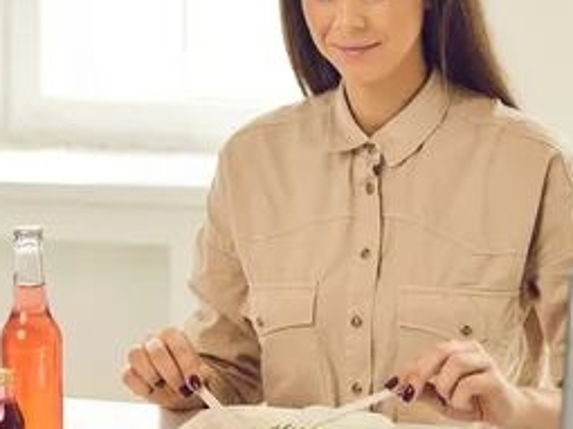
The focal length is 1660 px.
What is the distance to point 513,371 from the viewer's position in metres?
2.09

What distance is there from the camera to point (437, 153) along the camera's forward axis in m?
2.05

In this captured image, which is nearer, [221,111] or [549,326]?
[549,326]

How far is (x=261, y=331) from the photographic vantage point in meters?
2.07

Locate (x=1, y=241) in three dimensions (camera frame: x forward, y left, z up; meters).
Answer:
(3.46, 0.59, -0.06)

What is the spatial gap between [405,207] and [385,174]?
50 mm

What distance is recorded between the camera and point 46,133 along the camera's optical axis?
12.0ft

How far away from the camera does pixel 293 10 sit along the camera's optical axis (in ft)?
6.98

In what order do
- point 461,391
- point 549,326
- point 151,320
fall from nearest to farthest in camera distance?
point 461,391 < point 549,326 < point 151,320

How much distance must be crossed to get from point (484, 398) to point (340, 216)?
44 cm

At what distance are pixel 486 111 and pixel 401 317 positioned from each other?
28 centimetres

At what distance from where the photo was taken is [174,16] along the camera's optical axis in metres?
3.55

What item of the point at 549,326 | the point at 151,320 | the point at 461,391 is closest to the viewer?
the point at 461,391

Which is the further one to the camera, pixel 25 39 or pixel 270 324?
pixel 25 39

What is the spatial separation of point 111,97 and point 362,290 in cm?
168

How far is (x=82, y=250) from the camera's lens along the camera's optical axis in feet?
11.2

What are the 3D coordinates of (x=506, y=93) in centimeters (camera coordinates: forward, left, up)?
(211, -28, 16)

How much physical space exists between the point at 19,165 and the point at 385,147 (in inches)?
60.7

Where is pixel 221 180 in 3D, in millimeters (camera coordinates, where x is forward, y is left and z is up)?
(2139, 84, 44)

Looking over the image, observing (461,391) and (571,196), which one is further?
(571,196)

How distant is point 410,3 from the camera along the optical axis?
2011mm

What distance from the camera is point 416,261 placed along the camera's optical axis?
2.03 metres

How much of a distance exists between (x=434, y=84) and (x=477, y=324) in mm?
311
